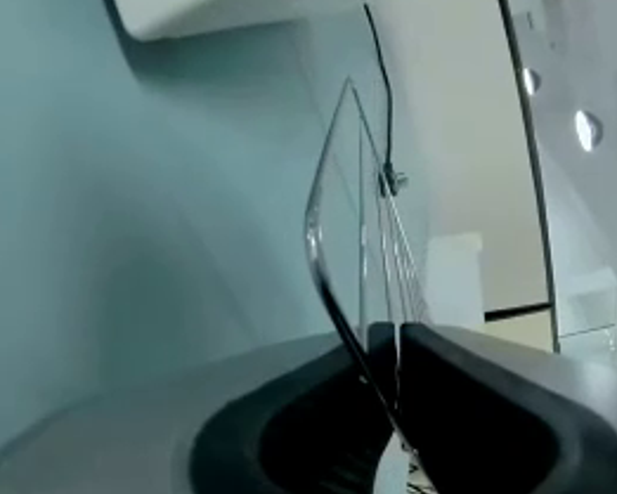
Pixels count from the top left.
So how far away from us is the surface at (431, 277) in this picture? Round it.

Approx. 59 cm.

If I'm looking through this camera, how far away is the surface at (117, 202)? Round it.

Approx. 13 cm.

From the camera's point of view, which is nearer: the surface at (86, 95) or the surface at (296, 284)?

The surface at (86, 95).

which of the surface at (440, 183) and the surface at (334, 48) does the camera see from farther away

The surface at (440, 183).

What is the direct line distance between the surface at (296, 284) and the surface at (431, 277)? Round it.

Approx. 41 cm.

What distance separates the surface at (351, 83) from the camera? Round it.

Approx. 39 cm.

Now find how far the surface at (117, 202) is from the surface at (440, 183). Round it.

Approx. 73 cm.

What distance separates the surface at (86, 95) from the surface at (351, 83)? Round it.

Approx. 33 cm.

